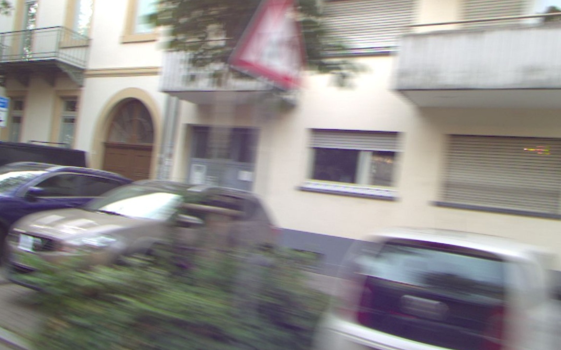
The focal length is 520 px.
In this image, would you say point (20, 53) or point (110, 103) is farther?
point (20, 53)

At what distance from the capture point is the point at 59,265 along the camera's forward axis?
4936mm

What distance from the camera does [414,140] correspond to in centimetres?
990

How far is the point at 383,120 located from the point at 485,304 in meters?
7.23

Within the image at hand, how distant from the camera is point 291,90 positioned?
4.49 metres

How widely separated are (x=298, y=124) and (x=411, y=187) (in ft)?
9.52

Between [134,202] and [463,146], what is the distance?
5949 millimetres

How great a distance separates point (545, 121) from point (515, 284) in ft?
20.5

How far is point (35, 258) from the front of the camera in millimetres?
5730

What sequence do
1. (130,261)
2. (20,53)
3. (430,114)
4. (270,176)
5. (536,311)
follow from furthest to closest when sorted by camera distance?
(20,53)
(270,176)
(430,114)
(130,261)
(536,311)

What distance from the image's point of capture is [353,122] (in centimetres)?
1065

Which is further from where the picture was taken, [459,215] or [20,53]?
[20,53]

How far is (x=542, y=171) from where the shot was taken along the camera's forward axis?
8.69m

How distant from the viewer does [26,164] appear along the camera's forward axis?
31.9 feet

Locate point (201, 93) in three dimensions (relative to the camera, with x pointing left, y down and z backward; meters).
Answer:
(1.73, -1.71, -11.63)

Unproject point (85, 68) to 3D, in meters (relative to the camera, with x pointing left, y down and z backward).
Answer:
(5.70, -3.00, -15.66)

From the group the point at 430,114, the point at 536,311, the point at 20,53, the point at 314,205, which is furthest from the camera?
the point at 20,53

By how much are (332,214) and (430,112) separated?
108 inches

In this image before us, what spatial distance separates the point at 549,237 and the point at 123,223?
673cm

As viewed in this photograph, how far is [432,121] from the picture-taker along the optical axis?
9.70 m

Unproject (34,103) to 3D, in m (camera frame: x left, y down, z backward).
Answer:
(7.77, -2.16, -16.87)

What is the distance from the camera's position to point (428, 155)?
9704 mm

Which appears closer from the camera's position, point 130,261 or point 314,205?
point 130,261
